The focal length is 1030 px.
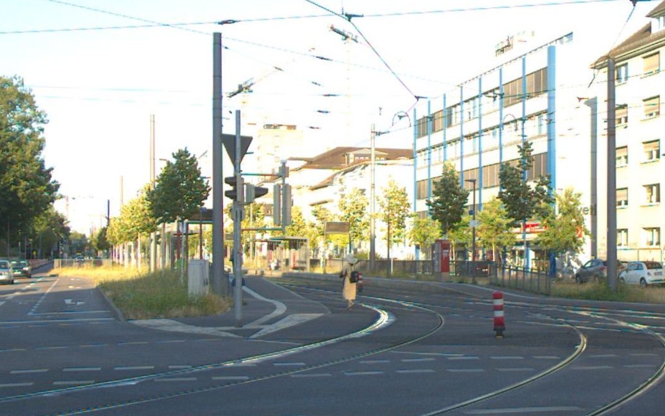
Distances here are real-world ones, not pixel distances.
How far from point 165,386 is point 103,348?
5.75 m

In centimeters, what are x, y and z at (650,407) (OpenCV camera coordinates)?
(321, 192, 1017)

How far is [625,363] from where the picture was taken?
14.1 m

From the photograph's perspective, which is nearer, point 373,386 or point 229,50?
point 373,386

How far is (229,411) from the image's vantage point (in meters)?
10.3

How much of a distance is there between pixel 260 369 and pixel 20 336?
9081mm

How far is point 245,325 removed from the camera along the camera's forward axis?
22.4m

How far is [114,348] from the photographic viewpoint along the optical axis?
17854mm

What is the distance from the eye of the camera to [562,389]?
1156 cm

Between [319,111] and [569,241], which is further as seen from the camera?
[569,241]

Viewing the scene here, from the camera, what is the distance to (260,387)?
1217cm

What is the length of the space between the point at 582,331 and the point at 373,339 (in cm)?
427

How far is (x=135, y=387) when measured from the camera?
1235 centimetres

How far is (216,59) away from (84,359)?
749 inches

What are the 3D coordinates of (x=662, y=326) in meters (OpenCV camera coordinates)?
(6.80, 2.32, 20.74)

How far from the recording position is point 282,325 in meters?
22.3

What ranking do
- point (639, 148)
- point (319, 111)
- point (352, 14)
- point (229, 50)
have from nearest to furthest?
point (352, 14), point (319, 111), point (229, 50), point (639, 148)

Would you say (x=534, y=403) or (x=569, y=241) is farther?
(x=569, y=241)

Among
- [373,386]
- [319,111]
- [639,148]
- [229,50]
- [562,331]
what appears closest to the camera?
[373,386]

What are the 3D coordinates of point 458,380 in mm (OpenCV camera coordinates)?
(1538, 2008, 12454)

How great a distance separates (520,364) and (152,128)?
53.0 metres

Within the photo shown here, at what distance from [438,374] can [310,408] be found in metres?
3.22

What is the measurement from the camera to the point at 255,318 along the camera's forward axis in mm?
25001
